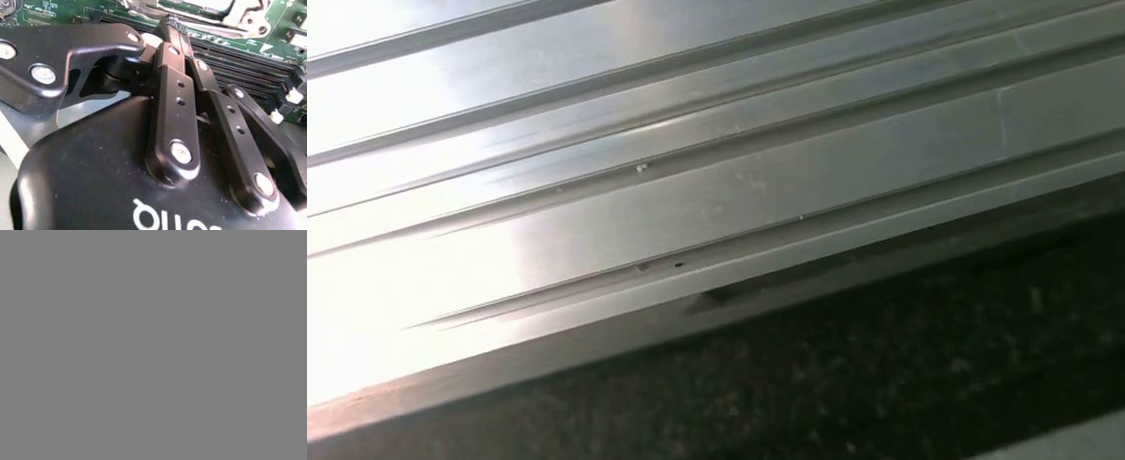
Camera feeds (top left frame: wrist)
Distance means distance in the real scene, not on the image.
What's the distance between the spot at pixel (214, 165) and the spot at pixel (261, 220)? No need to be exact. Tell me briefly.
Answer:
I get 18 mm.
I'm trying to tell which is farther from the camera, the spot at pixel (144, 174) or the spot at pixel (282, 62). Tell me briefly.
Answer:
The spot at pixel (282, 62) is further away.
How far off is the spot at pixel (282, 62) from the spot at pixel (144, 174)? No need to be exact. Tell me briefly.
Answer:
Straight line: 154 mm.
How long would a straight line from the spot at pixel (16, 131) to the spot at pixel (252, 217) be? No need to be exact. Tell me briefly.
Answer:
63 mm
